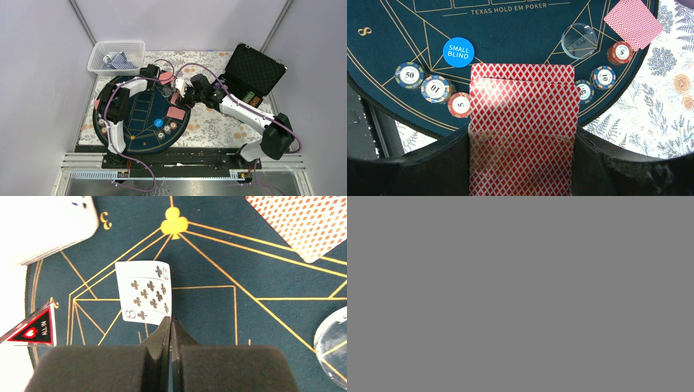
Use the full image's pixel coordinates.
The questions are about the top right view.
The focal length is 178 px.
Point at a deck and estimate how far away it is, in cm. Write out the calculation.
Pixel: (522, 110)
Opposite edges: (468, 129), (575, 131)
Apparent size = √((575 − 468)² + (131 − 129)²) = 107 px
True size ≈ 6.5 cm
Depth = focal length × true size / apparent size = 178 × 6.5 / 107 = 10.8 cm
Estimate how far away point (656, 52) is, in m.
0.34
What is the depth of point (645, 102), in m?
0.34
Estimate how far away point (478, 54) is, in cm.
29.7
